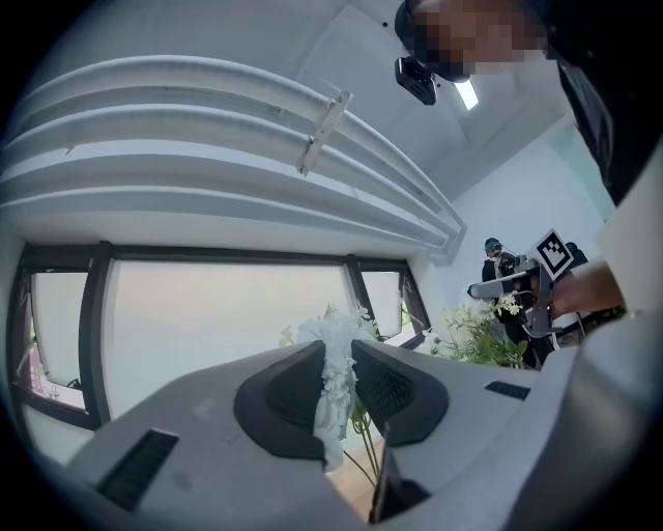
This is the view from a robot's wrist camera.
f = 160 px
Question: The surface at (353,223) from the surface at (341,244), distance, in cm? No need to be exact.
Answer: 17 centimeters

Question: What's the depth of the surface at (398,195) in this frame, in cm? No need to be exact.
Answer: 103 centimeters

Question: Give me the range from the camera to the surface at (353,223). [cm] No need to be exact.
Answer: 108 centimeters

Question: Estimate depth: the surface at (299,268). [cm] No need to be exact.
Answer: 107 centimeters

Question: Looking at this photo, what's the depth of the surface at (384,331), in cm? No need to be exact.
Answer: 144 centimeters

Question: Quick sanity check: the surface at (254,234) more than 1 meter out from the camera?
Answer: No

